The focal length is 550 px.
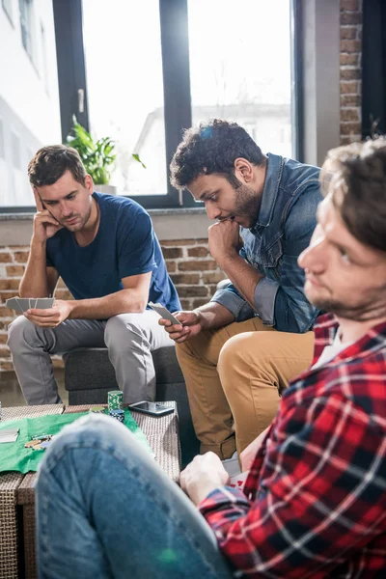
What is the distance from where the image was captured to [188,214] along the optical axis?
3344mm

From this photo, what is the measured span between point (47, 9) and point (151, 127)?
37.3 inches

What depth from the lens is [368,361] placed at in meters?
0.62

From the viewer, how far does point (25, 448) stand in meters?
1.43

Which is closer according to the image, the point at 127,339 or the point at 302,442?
the point at 302,442

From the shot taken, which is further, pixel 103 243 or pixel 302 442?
pixel 103 243

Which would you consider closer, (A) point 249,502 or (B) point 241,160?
(A) point 249,502

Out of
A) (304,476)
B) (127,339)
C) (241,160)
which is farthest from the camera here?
(127,339)

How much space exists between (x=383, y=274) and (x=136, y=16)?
3.27 m

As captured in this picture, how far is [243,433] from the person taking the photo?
1.67m

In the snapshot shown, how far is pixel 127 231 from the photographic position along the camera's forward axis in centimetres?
238

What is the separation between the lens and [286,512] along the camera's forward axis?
620mm

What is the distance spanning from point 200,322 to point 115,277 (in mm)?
587

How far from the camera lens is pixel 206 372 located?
81.0 inches

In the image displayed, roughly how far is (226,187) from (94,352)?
924 millimetres

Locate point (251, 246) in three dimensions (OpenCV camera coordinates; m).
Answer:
(0.22, -0.16, 2.02)

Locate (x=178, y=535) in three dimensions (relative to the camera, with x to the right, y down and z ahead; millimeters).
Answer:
(-19, 304, 676)

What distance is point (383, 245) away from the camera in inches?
25.4

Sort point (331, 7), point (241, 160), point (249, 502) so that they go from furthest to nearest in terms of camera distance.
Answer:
point (331, 7) > point (241, 160) > point (249, 502)

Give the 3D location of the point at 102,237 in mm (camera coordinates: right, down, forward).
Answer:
(-398, -228, 2412)

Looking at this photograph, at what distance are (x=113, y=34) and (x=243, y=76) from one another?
87cm

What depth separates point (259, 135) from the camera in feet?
11.8

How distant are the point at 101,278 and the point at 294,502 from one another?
6.29 feet
